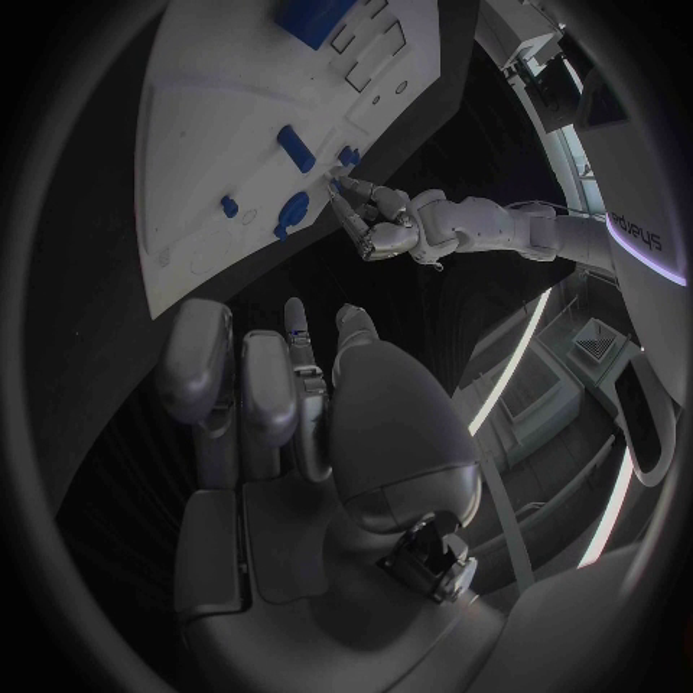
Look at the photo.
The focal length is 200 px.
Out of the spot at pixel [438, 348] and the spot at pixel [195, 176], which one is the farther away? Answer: Probably the spot at pixel [438, 348].
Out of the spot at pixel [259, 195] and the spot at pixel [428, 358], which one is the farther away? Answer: Probably the spot at pixel [428, 358].
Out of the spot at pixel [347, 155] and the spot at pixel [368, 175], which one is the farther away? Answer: Probably the spot at pixel [368, 175].
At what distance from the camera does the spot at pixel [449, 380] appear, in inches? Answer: Estimated at 55.5 in.
